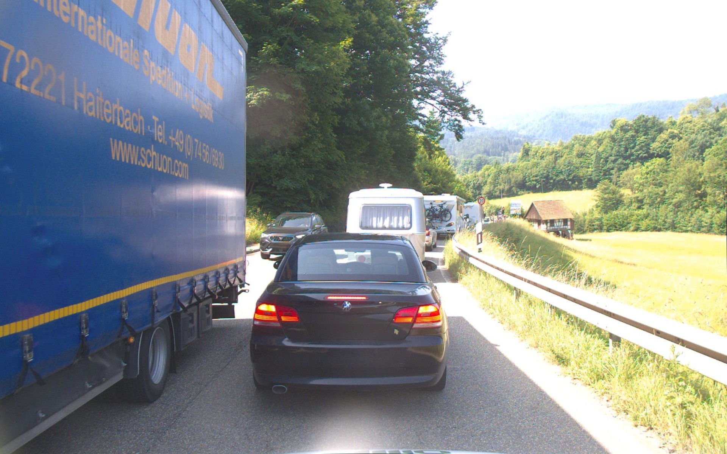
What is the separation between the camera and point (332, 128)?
1746 inches

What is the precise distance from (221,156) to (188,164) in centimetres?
132

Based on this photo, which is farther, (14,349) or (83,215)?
(83,215)

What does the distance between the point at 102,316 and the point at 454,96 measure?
65.1 meters

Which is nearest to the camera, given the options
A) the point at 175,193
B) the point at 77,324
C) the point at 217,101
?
the point at 77,324

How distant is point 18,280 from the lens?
291 cm

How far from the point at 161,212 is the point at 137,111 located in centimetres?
89

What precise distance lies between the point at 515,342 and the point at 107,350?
16.7ft

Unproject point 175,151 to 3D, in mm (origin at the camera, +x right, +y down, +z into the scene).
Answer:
(-1739, -612, 5483)

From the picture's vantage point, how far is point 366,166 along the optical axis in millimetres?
47011

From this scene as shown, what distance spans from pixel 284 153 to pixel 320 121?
9.41 feet

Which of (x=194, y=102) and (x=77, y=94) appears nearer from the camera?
(x=77, y=94)

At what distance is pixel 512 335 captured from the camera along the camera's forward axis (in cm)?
814

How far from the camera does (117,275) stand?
4141 mm

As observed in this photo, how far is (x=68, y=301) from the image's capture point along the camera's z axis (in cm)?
338

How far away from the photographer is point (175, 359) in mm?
5757

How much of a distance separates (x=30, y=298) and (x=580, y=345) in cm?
507

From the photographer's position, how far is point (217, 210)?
7.10 metres

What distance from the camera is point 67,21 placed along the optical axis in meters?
3.41

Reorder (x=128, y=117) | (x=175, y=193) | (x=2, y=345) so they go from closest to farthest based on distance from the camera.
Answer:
(x=2, y=345)
(x=128, y=117)
(x=175, y=193)

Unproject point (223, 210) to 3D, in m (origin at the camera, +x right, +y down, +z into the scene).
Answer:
(-1.75, -0.15, 7.32)

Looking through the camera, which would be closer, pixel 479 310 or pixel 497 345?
pixel 497 345

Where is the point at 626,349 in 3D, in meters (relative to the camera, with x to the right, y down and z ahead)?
(2.28, 1.06, 5.40)
